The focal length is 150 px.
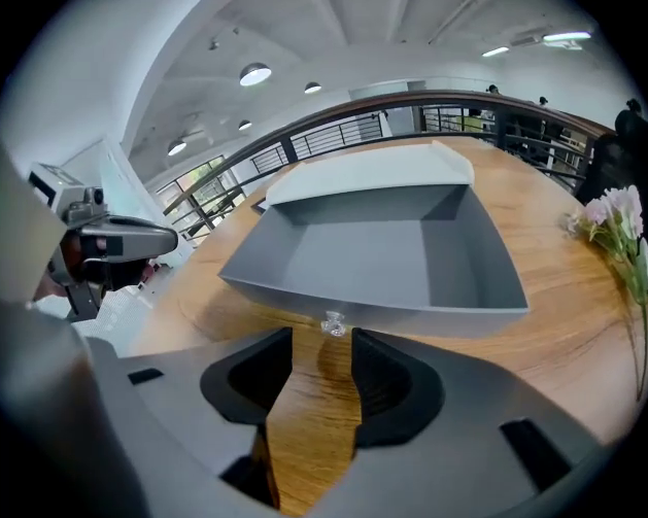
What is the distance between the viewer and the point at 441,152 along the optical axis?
15.1 cm

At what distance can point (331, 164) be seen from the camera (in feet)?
0.748

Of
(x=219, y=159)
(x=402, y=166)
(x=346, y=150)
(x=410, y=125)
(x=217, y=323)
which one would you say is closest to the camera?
(x=402, y=166)

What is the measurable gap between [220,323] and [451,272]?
274 mm

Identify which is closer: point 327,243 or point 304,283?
point 304,283

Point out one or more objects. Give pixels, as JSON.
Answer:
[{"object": "small clear knob", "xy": [333, 326]}]

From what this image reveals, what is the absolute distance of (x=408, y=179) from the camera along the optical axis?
0.426 ft

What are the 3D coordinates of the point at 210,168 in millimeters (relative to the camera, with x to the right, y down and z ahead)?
(-4837, -3857, 5223)

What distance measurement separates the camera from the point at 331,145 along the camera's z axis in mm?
5228

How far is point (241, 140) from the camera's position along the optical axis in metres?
5.441

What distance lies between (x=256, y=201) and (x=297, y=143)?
6.712m

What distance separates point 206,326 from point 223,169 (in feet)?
4.472

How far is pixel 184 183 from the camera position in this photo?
450.8 centimetres

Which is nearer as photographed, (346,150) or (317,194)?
(317,194)

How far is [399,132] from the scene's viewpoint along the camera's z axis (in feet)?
16.222

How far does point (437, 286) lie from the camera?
0.128 meters

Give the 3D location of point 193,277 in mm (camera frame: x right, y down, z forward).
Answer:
(-280, 41, 276)

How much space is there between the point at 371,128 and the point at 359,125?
45.4 cm
